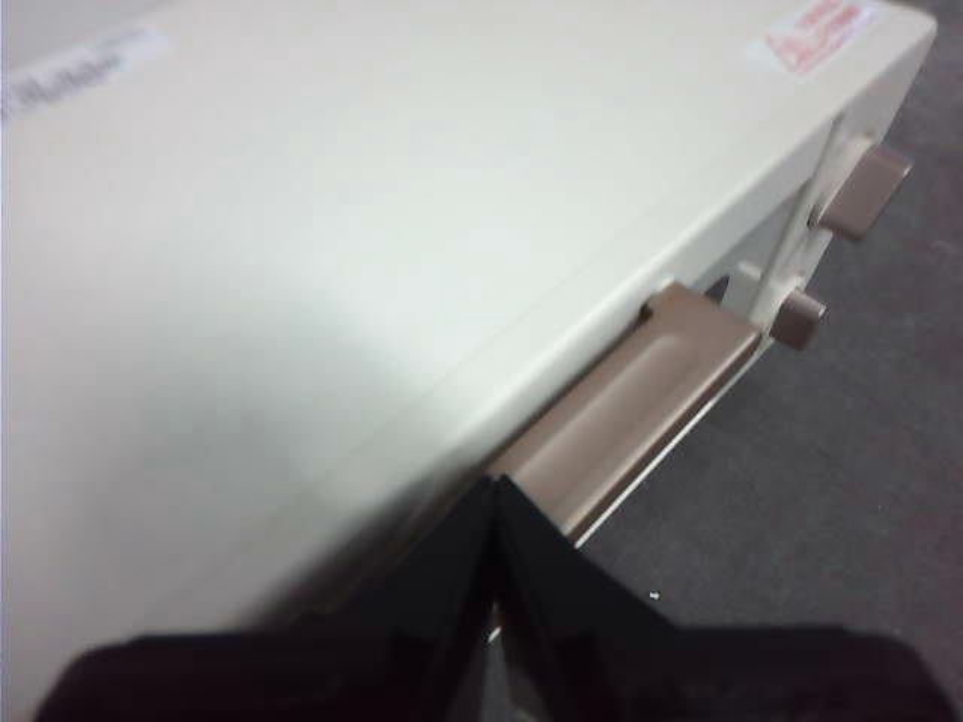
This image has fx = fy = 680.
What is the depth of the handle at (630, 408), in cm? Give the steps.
True size ≈ 2.6 cm
Edge pixels: (591, 371), (671, 446)
Apparent size = √((671 − 591)² + (446 − 371)²) = 110 px
Depth = focal length × true size ÷ apparent size = 680 × 2.6 ÷ 110 = 16.1 cm
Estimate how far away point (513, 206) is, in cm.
18.2
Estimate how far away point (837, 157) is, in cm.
23.1
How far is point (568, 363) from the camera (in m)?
0.161
